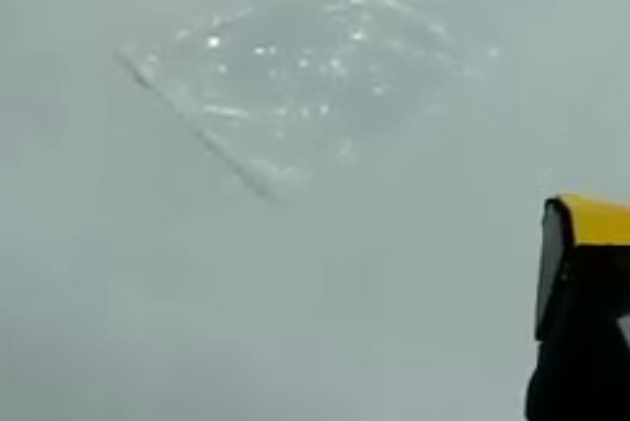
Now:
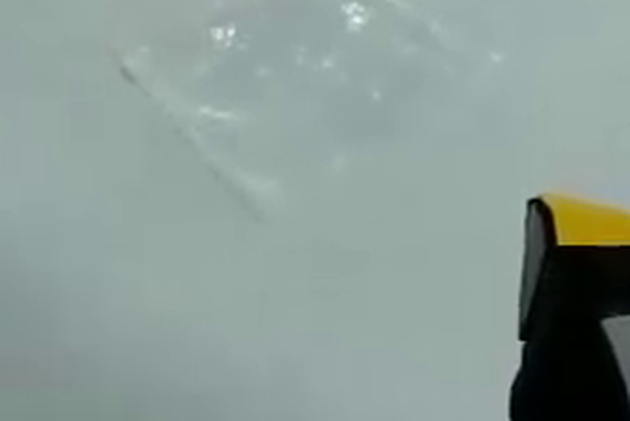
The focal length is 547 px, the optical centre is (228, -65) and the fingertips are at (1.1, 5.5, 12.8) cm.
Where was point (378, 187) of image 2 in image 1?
[389, 176]
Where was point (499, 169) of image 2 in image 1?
[507, 160]
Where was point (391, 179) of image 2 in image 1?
[401, 169]
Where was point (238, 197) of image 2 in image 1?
[249, 190]
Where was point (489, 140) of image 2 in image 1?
[495, 132]
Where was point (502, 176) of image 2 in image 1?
[510, 168]
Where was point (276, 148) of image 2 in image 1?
[286, 142]
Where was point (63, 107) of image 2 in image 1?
[75, 110]
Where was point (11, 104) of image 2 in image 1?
[23, 109]
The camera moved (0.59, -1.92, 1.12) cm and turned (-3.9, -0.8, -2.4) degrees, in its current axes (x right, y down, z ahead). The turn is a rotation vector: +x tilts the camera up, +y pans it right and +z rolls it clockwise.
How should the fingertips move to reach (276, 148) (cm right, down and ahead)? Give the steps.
In image 1: (286, 142)
Lens distortion: small
Without the rotation = (286, 142) rotated by (3.9, 0.8, 2.4) degrees = (285, 103)
Parallax in y = 103 − 148 = -45 px
Pixels from centre = 103 − (-65) = 168 px
Depth = (focal length × move down − pixels from centre × move ahead) / parallax = (547 × (-1.92) − 168 × 1.12) / (-45) = (-1050.24 − 188.16) / (-45) = -1238.4 / (-45) = 27.5 cm
Right of the camera ≈ 2.6 cm
Down from the camera ≈ 11.4 cm
Offset = (right, down, depth) − fingertips = (2.6, 11.4, 27.5) − (1.1, 5.5, 12.8) = (1.5, 5.9, 14.7) cm
Would closing now pinch that exact spot? no
